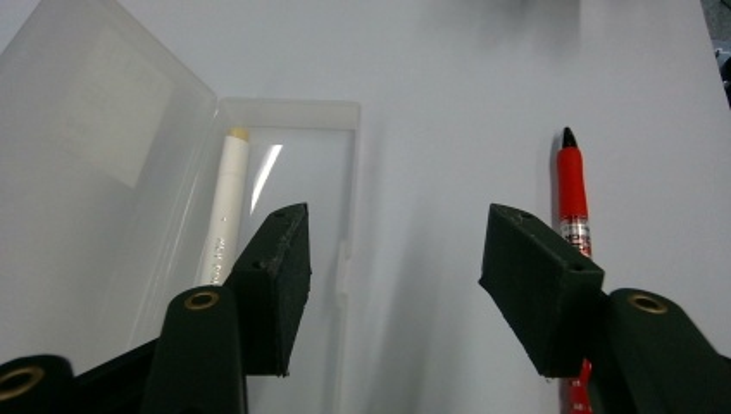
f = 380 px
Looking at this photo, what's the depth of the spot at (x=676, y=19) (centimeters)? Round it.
24
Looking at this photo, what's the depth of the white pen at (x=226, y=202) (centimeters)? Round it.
17
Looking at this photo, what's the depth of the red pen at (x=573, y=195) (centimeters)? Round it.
17
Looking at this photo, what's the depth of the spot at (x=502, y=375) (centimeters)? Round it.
15
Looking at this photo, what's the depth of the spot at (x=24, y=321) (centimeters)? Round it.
11
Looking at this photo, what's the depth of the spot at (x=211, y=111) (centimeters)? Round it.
19
